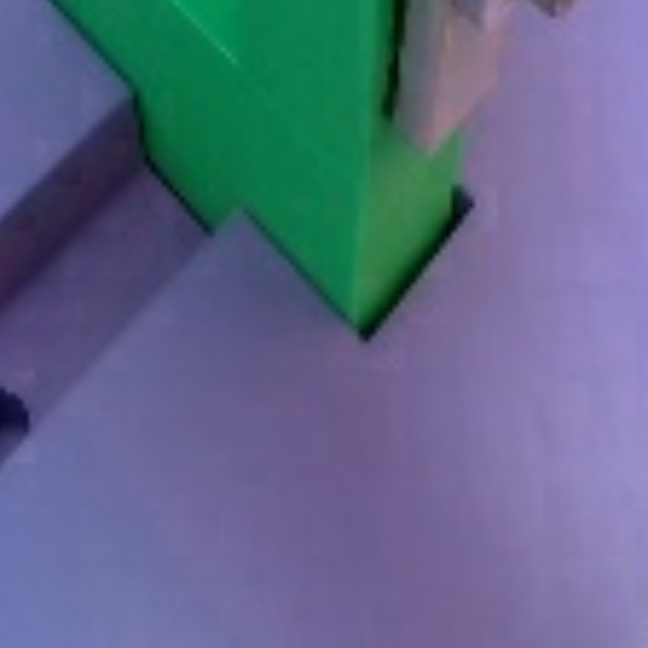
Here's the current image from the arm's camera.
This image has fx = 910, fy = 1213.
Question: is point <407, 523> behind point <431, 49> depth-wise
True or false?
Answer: true

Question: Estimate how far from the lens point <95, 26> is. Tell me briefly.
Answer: Depth: 19.6 cm.

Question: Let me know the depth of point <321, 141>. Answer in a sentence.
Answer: Its depth is about 15.3 cm.

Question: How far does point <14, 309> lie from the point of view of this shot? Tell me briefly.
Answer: Approximately 19.7 cm.

